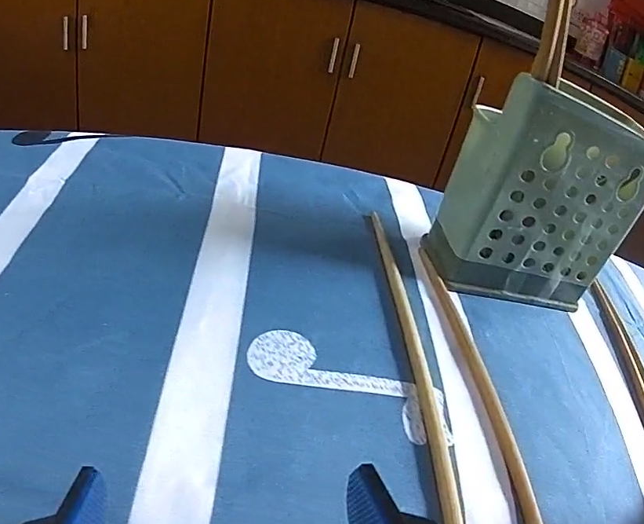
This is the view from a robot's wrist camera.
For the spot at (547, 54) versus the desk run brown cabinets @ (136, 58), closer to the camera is the spot at (547, 54).
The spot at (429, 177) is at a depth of 152.8 centimetres.
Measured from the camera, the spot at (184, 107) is 134.2 centimetres away.
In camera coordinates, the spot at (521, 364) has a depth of 26.3 centimetres.
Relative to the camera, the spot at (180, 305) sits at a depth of 22.8 centimetres.
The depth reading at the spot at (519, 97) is 23.1 centimetres.
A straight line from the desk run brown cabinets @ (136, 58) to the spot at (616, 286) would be 129.6 centimetres long.
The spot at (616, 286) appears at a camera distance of 39.7 centimetres.
